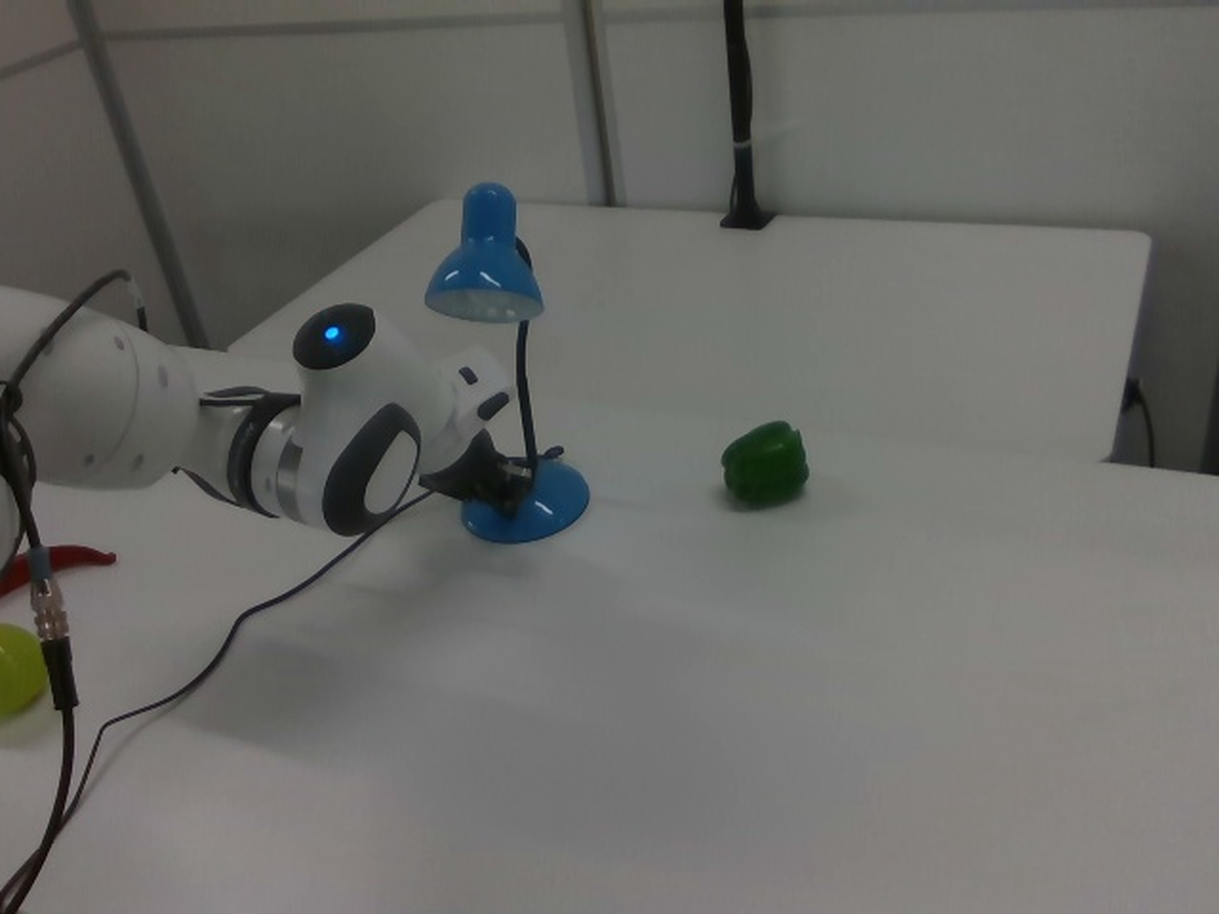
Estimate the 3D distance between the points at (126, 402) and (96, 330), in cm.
4.5
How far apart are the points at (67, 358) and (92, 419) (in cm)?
3.8
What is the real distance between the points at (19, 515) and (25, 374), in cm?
9.0
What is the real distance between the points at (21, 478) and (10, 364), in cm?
7.3
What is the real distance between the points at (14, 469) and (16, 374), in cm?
6.8
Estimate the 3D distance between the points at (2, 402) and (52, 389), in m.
0.029
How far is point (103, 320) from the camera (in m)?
0.698
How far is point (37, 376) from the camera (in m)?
0.635
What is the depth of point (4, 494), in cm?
56.8
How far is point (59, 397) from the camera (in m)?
0.647
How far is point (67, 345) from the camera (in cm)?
65.4
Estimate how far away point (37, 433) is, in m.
0.643
